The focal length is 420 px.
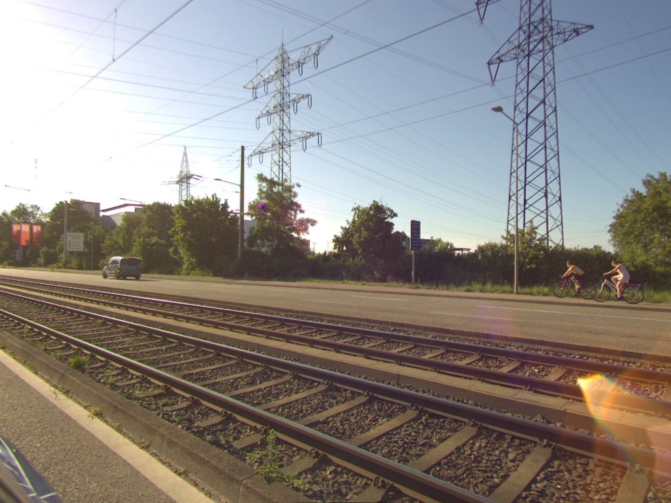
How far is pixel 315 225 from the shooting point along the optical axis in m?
39.0

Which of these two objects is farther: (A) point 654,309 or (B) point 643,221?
(B) point 643,221

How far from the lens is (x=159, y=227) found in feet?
213

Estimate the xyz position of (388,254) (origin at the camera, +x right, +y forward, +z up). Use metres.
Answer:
(3.57, 28.20, -0.21)

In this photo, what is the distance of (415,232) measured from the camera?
25574 millimetres

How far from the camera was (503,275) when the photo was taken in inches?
942

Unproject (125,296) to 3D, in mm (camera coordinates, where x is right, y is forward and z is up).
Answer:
(-8692, 17569, -1801)

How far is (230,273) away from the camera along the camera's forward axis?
36844 millimetres

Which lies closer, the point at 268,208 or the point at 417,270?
the point at 417,270

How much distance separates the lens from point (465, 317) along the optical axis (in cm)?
1160

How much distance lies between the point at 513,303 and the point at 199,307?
1186 cm

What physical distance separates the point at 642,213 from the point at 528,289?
12.1 m

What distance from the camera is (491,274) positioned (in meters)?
24.2

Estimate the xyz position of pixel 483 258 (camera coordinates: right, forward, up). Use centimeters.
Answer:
(882, 2470, -40)

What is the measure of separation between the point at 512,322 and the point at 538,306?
5687mm

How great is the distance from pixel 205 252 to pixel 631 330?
37732 mm

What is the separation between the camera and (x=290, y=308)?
1352cm

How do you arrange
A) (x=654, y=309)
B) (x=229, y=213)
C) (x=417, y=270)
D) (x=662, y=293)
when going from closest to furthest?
(x=654, y=309) → (x=662, y=293) → (x=417, y=270) → (x=229, y=213)

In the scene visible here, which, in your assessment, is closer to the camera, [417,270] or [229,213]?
[417,270]

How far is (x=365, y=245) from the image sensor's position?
27.5m

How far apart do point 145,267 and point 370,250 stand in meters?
19.9

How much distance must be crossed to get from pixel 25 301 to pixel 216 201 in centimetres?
2637

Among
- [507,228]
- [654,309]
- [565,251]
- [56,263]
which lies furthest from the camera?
[56,263]
